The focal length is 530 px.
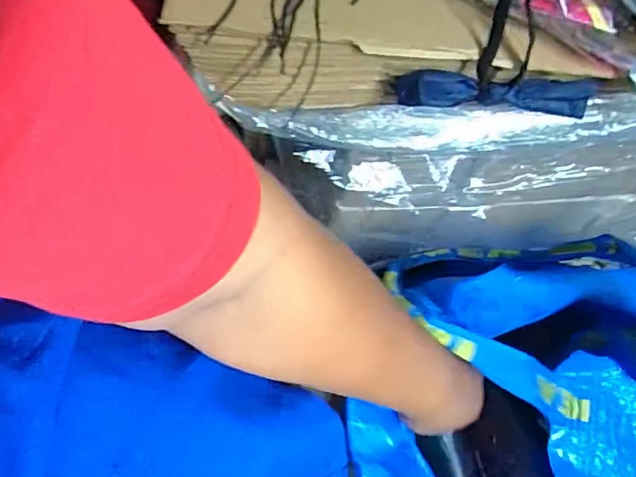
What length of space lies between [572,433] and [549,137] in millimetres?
251

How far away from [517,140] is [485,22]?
0.246ft

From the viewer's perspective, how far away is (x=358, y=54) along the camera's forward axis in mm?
316

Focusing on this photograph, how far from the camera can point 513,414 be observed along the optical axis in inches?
20.73

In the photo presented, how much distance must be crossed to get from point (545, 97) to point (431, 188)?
0.293 feet

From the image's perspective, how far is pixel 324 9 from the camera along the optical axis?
1.038 ft

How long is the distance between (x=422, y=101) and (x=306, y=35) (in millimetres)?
80

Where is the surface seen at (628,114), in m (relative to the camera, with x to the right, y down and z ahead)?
(0.193, -0.077, 0.330)

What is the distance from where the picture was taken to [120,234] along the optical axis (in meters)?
0.16

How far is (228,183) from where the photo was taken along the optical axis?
0.640 ft

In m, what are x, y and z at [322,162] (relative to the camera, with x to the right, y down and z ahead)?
(0.003, -0.050, 0.346)

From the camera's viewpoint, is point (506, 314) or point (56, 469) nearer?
point (56, 469)

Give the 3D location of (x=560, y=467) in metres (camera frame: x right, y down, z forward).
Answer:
(0.194, 0.184, 0.426)

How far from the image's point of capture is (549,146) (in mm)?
343

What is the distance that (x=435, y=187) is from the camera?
14.19 inches

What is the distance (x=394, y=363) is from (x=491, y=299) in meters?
0.15

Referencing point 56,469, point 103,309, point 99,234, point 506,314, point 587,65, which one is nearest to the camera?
point 99,234

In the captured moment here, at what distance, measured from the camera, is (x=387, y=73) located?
1.065 feet

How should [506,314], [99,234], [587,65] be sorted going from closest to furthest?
1. [99,234]
2. [587,65]
3. [506,314]

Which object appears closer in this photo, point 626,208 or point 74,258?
point 74,258

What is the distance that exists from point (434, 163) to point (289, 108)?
0.10 m

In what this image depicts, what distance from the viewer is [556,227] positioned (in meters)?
0.47

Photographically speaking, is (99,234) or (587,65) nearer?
(99,234)
